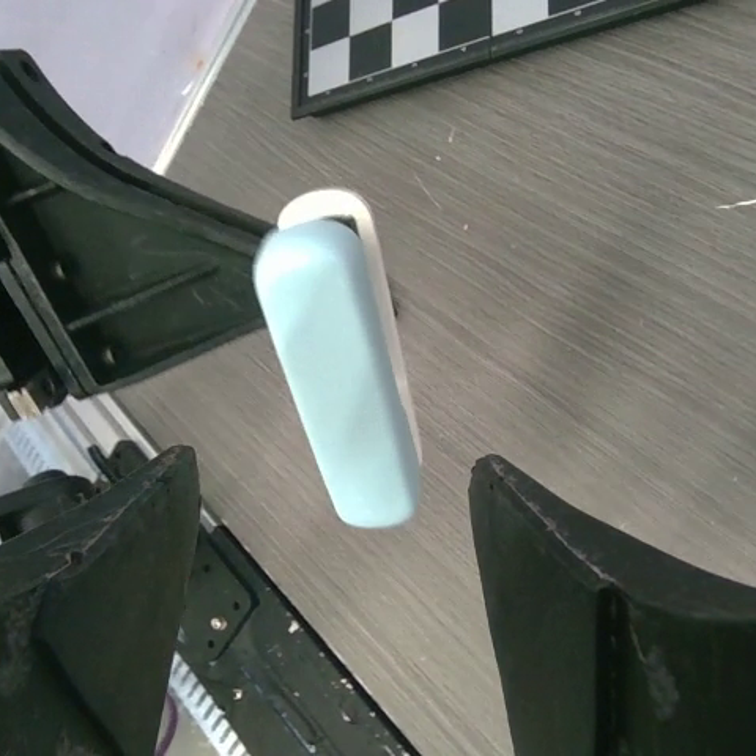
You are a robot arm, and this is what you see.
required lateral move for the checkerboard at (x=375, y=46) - Right
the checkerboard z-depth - 474 millimetres
